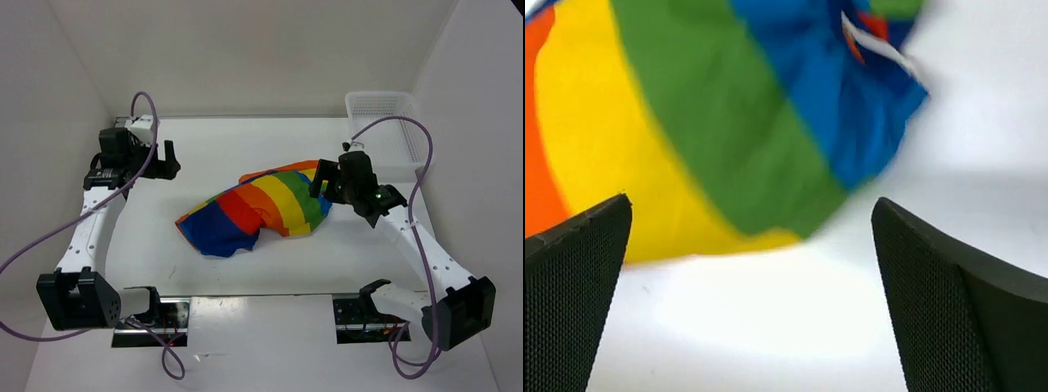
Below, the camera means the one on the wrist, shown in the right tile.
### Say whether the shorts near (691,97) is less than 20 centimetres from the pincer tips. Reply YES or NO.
YES

